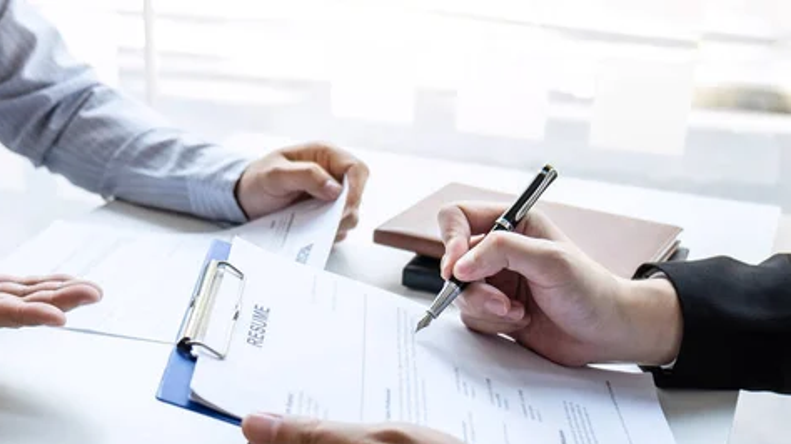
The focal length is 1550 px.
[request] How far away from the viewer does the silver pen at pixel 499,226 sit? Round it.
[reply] 92 cm
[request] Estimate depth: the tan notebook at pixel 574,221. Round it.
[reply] 105 cm
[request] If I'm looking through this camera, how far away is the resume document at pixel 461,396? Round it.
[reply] 82 cm
